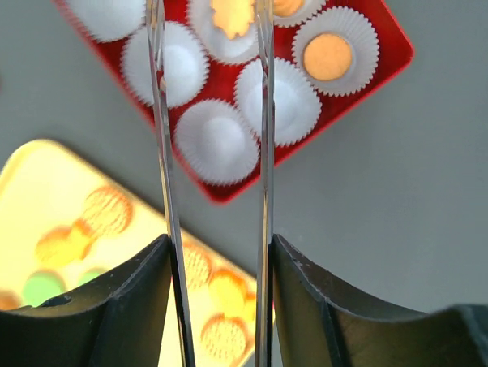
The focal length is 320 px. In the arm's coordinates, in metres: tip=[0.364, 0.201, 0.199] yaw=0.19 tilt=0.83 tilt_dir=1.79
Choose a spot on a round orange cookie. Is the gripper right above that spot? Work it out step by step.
Round orange cookie: at (328, 54)
Spot straight below the gripper: (227, 210)
Offset right in the picture ~ 0.092 m
Offset up in the picture ~ 0.145 m
Picture right, in the arm's axes = (cos(yaw), sin(yaw)) = (cos(0.19), sin(0.19)) = (0.982, 0.189)
Picture up, in the arm's axes = (-sin(yaw), cos(yaw)) = (-0.189, 0.982)
Move = offset right * picture right + offset up * picture up = 0.092 * (0.982, 0.189) + 0.145 * (-0.189, 0.982) = (0.063, 0.160) m
Target = tip + move = (0.364, 0.201) + (0.063, 0.160) = (0.427, 0.361) m
Length of the move = sqrt(0.063**2 + 0.160**2) = 0.172 m
Lined up (within 0.02 m)? 0.172 >= 0.02, so no
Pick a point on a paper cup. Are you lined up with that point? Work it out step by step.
Paper cup: at (215, 141)
Spot straight below the gripper: (227, 210)
Offset right in the picture ~ -0.012 m
Offset up in the picture ~ 0.065 m
Picture right, in the arm's axes = (cos(yaw), sin(yaw)) = (cos(0.19), sin(0.19)) = (0.982, 0.189)
Picture up, in the arm's axes = (-sin(yaw), cos(yaw)) = (-0.189, 0.982)
Move = offset right * picture right + offset up * picture up = -0.012 * (0.982, 0.189) + 0.065 * (-0.189, 0.982) = (-0.024, 0.062) m
Target = tip + move = (0.364, 0.201) + (-0.024, 0.062) = (0.340, 0.263) m
Length of the move = sqrt((-0.024)**2 + 0.062**2) = 0.066 m
Lined up (within 0.02 m)? 0.066 >= 0.02, so no
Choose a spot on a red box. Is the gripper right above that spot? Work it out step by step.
Red box: at (396, 50)
Spot straight below the gripper: (227, 210)
Offset right in the picture ~ 0.136 m
Offset up in the picture ~ 0.134 m
Picture right, in the arm's axes = (cos(yaw), sin(yaw)) = (cos(0.19), sin(0.19)) = (0.982, 0.189)
Picture up, in the arm's axes = (-sin(yaw), cos(yaw)) = (-0.189, 0.982)
Move = offset right * picture right + offset up * picture up = 0.136 * (0.982, 0.189) + 0.134 * (-0.189, 0.982) = (0.108, 0.157) m
Target = tip + move = (0.364, 0.201) + (0.108, 0.157) = (0.472, 0.358) m
Length of the move = sqrt(0.108**2 + 0.157**2) = 0.191 m
Lined up (within 0.02 m)? 0.191 >= 0.02, so no
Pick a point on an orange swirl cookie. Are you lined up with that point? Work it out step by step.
Orange swirl cookie: at (109, 210)
Spot straight below the gripper: (227, 210)
Offset right in the picture ~ -0.115 m
Offset up in the picture ~ 0.000 m
Picture right, in the arm's axes = (cos(yaw), sin(yaw)) = (cos(0.19), sin(0.19)) = (0.982, 0.189)
Picture up, in the arm's axes = (-sin(yaw), cos(yaw)) = (-0.189, 0.982)
Move = offset right * picture right + offset up * picture up = -0.115 * (0.982, 0.189) + 0.000 * (-0.189, 0.982) = (-0.113, -0.022) m
Target = tip + move = (0.364, 0.201) + (-0.113, -0.022) = (0.251, 0.179) m
Length of the move = sqrt((-0.113)**2 + (-0.022)**2) = 0.115 m
Lined up (within 0.02 m)? 0.115 >= 0.02, so no
